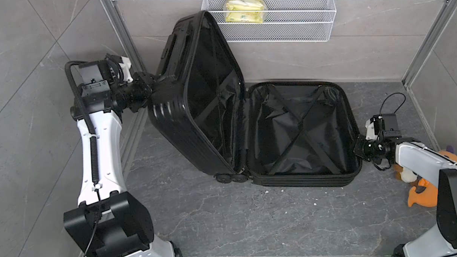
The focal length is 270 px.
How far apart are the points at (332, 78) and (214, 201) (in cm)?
74.6
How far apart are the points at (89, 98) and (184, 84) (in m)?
0.186
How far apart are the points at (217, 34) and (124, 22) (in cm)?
39.5
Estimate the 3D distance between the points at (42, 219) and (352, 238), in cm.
84.8
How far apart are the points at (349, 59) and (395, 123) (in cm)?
48.8
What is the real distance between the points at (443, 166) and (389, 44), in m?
0.718
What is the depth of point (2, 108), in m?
0.592
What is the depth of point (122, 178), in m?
0.476
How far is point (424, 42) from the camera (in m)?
1.099
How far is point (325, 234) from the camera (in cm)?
82.8
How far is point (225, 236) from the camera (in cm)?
82.5
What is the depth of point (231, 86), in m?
1.057
